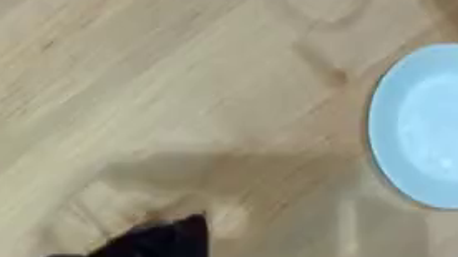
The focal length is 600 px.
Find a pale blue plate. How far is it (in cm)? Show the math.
Position in the image: (450, 116)
Endpoints: (452, 45), (452, 208)
Apparent span = 208 - 45 = 163 px
Real span: about 11.3 cm
Distance from the camera = focal length * real span / apparent span = 600 * 11.3 / 163 = 41.6 cm
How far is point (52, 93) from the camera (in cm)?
42.5
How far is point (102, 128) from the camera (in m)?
0.42
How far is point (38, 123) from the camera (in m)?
0.42
